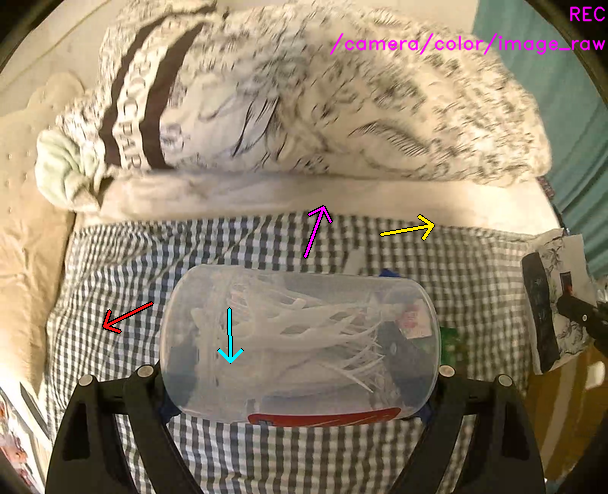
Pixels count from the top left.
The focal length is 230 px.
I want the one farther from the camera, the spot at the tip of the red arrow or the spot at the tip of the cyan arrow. spot at the tip of the red arrow
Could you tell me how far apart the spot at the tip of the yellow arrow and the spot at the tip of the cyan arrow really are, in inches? 14.1
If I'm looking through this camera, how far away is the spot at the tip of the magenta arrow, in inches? 13.7
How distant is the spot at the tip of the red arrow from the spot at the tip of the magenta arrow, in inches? 16.2
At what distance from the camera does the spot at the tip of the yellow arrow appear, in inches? 12.6
